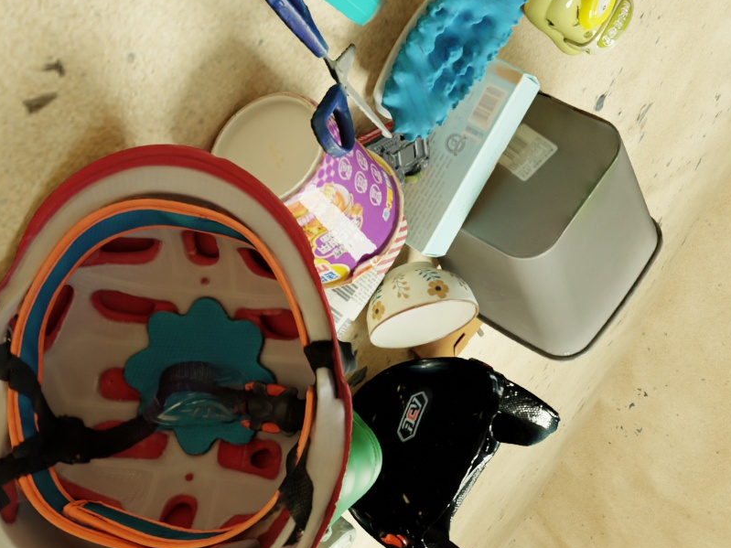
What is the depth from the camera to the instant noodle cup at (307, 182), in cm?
54.7
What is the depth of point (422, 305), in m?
0.823
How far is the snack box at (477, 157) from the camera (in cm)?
72.0
